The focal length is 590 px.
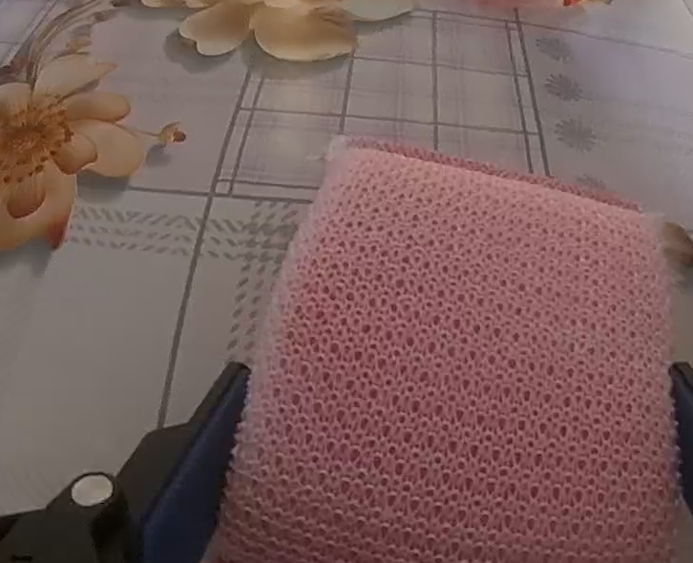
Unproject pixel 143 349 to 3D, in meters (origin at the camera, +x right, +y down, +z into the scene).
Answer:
(-0.047, 0.016, 0.130)

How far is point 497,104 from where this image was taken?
0.18m

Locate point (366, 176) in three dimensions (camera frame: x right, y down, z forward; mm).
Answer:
(4, -21, 117)

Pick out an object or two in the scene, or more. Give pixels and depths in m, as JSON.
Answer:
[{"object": "floral table", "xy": [69, 307], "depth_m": 0.135}]

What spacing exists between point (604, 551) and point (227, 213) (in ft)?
0.39

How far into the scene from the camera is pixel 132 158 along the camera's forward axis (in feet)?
0.53

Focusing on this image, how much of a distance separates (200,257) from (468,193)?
69 millimetres

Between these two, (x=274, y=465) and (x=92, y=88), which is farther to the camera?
(x=92, y=88)

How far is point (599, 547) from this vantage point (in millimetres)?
79

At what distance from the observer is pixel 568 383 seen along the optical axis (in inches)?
3.64

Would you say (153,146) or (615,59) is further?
(615,59)

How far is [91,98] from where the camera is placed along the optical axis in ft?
0.57

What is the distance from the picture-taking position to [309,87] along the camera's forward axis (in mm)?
178

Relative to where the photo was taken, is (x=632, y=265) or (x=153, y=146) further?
(x=153, y=146)

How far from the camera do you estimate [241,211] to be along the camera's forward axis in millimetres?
152

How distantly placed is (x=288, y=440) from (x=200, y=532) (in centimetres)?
2.1

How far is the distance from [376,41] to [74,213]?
0.12 m

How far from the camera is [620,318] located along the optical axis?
0.325 feet
